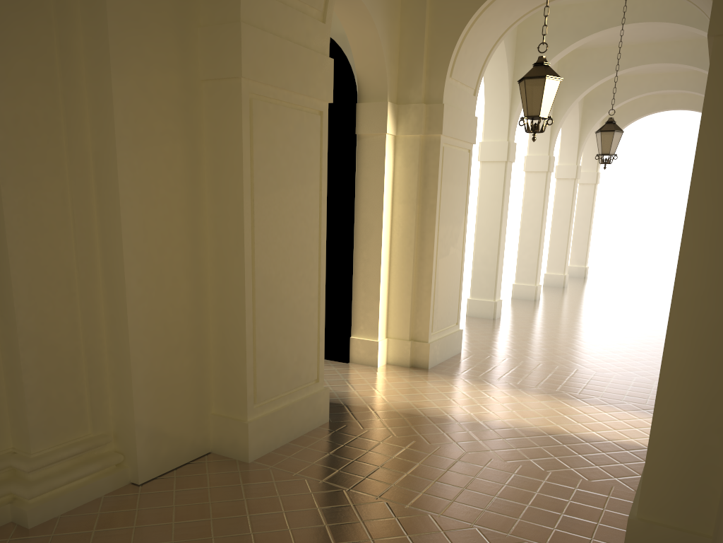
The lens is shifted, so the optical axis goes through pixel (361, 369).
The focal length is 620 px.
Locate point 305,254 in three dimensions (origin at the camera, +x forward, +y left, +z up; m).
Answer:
(6.60, 0.60, 1.23)

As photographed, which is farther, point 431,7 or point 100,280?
point 431,7

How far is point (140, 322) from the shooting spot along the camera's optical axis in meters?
5.38

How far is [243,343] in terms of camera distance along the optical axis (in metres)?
5.99

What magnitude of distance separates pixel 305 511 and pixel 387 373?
463cm

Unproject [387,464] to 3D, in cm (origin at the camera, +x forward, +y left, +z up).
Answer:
(630, -27, -96)

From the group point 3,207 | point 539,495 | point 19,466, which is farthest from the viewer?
point 539,495

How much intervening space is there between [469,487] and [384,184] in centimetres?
529

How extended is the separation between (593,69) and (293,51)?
13.0 meters

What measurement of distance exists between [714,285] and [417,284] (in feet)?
20.1

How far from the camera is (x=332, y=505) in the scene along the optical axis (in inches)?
213

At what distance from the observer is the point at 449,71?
29.4 feet

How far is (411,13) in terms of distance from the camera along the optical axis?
29.2ft

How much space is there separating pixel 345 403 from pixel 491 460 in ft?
7.77

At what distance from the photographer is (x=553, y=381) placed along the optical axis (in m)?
9.54

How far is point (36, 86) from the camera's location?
461cm

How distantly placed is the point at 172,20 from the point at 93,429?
3.56 m

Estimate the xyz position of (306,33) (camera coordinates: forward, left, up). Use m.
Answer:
(6.04, 0.53, 3.28)

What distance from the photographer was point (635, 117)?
2244cm

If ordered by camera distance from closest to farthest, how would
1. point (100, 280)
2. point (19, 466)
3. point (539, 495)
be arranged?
1. point (19, 466)
2. point (100, 280)
3. point (539, 495)

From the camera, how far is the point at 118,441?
18.6ft

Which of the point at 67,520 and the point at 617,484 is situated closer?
the point at 67,520
